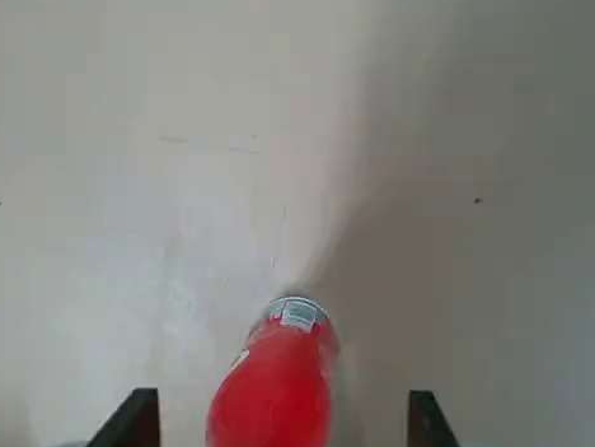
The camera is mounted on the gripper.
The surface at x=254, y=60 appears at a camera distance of 295 mm.
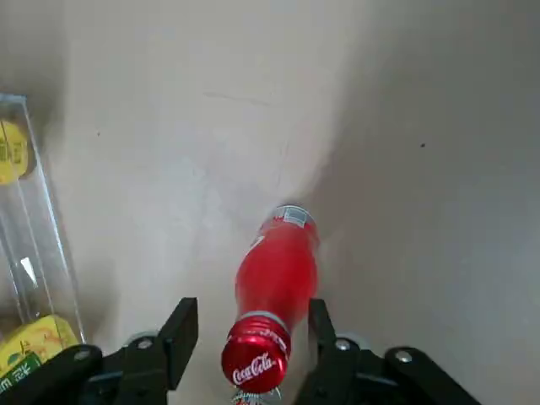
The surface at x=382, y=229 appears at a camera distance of 298 mm.
